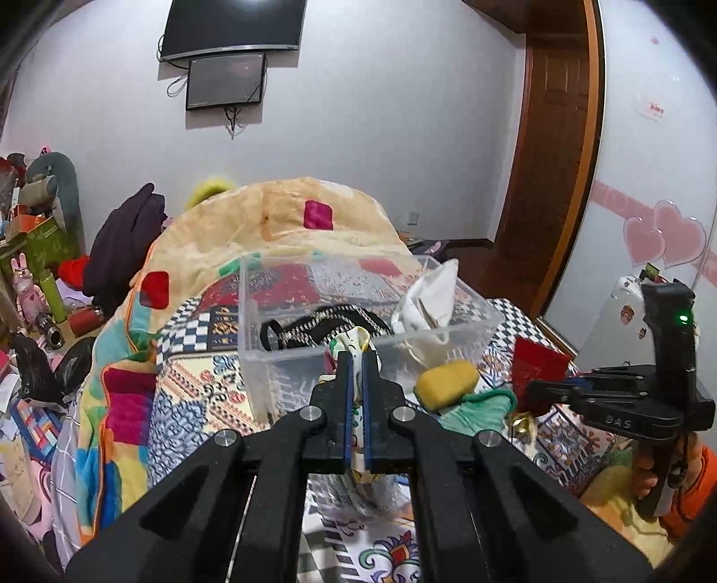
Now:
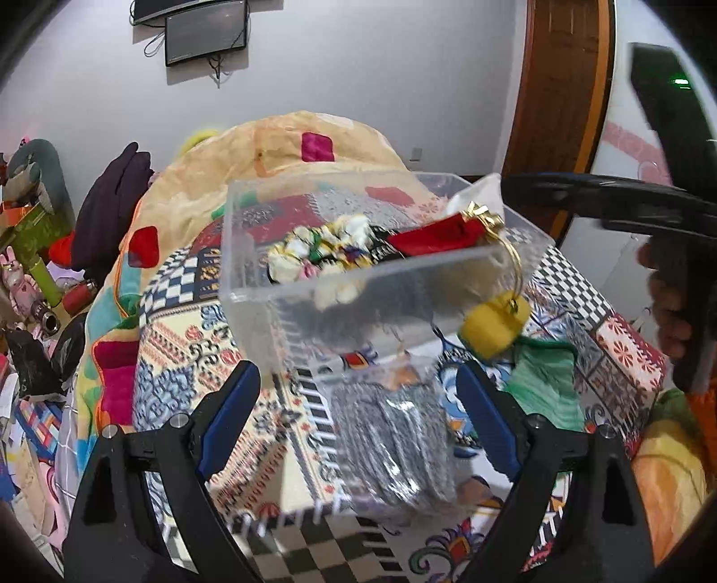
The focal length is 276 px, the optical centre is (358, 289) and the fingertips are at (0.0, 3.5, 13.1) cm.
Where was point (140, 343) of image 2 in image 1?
[159, 377]
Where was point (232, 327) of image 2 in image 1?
[239, 376]
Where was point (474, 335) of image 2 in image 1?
[423, 393]
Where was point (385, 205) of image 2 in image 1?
[373, 276]
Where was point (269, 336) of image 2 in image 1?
[267, 384]
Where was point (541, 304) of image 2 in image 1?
[498, 369]
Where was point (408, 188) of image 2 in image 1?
[397, 260]
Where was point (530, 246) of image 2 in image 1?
[489, 321]
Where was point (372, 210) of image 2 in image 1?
[361, 281]
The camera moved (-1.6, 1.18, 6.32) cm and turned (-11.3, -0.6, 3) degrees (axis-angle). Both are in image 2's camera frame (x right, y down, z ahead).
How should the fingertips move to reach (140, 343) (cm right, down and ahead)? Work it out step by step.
In image 1: (159, 377)
Lens distortion: too large to triangulate
Depth: about 18.0 cm
Right of the camera: about -18.9 cm
Down from the camera: about 4.7 cm
From the fingertips = (right, down, depth) - fingertips = (-18.9, 4.7, 18.0) - (0.0, 3.5, 13.1) = (-18.9, 1.2, 4.9) cm
Between the fingers? no
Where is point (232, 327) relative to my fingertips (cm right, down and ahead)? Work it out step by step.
In image 1: (239, 376)
Lens distortion: too large to triangulate
Depth: about 12.4 cm
Right of the camera: about -6.2 cm
Down from the camera: about 1.9 cm
From the fingertips = (right, down, depth) - fingertips = (-6.2, 1.9, 12.4) - (0.0, 3.5, 13.1) = (-6.2, -1.6, -0.7) cm
Between the fingers? no
